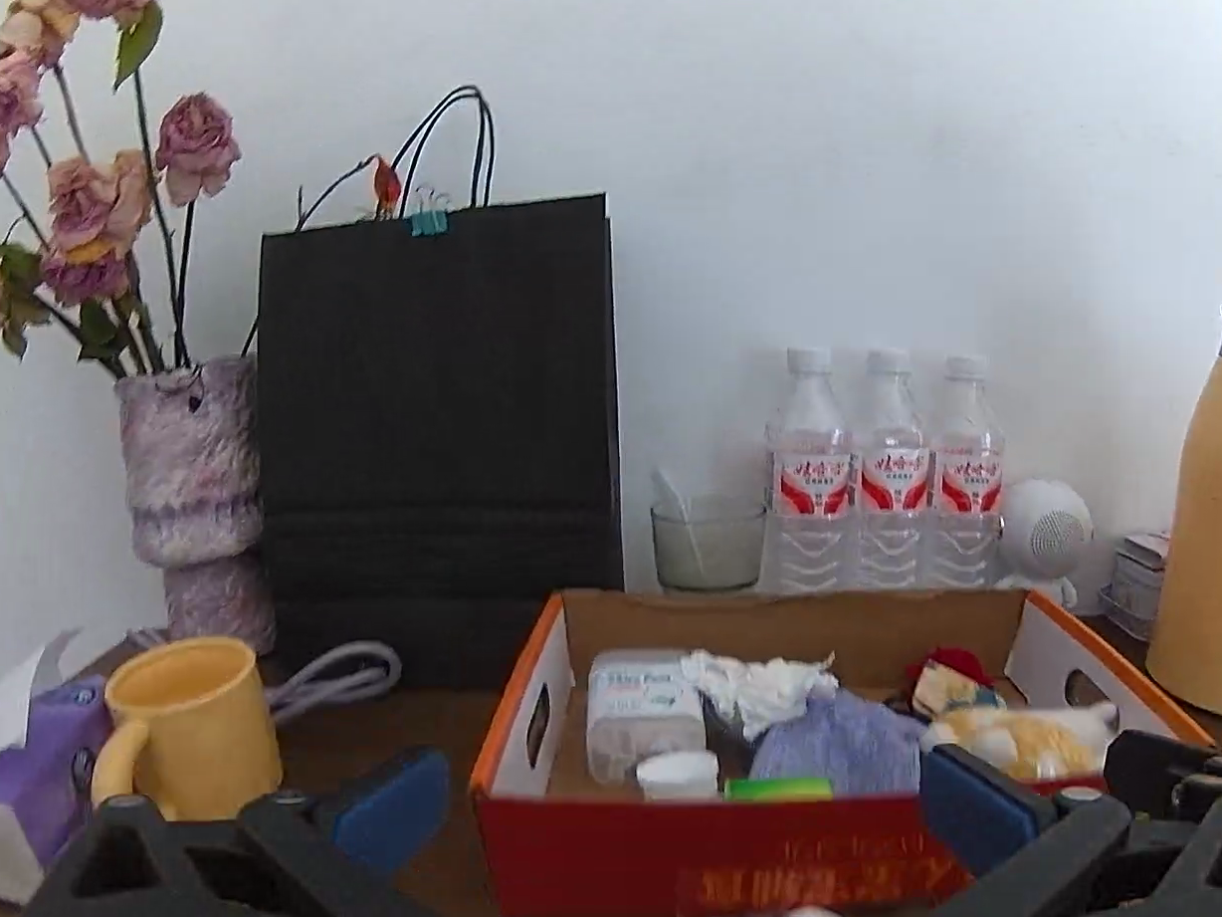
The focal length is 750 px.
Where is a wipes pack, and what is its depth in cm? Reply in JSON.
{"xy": [641, 714], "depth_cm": 38.7}
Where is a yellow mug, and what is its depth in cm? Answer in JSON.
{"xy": [193, 729], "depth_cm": 31.4}
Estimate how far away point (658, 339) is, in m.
0.556
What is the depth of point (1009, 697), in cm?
48.0
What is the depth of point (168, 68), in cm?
44.7
